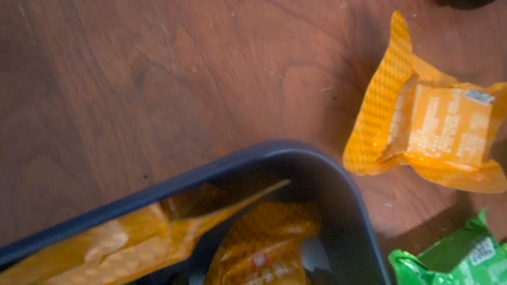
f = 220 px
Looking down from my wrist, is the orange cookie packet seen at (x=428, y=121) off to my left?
no
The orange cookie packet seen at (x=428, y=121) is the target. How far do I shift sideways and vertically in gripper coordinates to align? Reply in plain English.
Move 10 centimetres to the right and 5 centimetres up.
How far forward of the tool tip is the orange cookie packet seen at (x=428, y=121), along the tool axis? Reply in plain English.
Roughly 5 centimetres.
